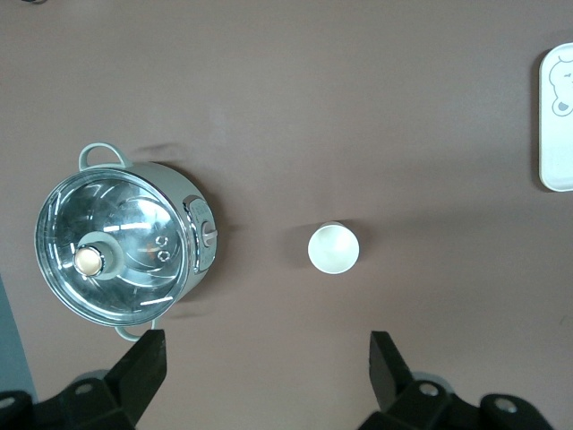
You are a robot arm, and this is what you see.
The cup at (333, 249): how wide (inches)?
Around 3.0 inches.
